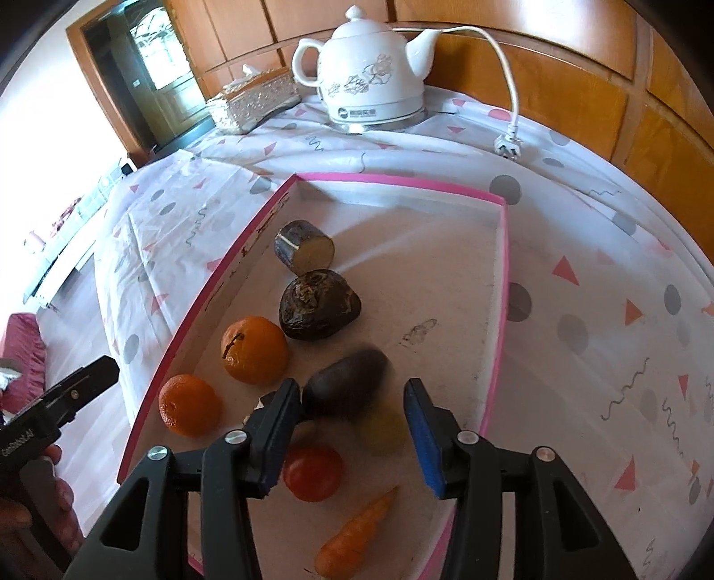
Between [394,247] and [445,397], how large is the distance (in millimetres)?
115

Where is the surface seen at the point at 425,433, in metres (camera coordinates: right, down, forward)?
(0.024, 0.040, 0.082)

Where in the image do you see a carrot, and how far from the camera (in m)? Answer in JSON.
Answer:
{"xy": [353, 534], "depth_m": 0.101}

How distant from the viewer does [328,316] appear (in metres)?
0.15

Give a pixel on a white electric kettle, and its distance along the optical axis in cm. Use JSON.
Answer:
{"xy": [373, 92], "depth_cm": 27.1}

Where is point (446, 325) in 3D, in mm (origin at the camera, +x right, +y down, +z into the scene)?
(60, 9, 164)

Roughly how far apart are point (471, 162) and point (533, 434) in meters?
0.23

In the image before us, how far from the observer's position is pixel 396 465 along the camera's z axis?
12.8cm

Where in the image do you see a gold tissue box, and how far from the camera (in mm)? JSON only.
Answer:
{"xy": [254, 102], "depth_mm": 409}

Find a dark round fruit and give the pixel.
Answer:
[346,387]

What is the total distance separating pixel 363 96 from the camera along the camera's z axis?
279 mm

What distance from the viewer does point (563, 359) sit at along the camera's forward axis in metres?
0.14

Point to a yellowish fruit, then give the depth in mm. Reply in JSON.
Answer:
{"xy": [384, 428], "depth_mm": 129}

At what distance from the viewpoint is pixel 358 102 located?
28.9 cm

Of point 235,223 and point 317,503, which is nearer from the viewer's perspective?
point 317,503

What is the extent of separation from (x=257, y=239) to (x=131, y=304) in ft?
0.60

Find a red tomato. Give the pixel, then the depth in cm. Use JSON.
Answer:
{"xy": [311, 473], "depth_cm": 11.3}

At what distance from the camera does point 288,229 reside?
7.14 inches

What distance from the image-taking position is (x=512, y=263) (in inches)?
7.09

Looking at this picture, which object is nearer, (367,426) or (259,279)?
(367,426)

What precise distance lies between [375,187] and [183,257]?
21.4cm

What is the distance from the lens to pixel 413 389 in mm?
105

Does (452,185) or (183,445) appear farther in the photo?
(452,185)
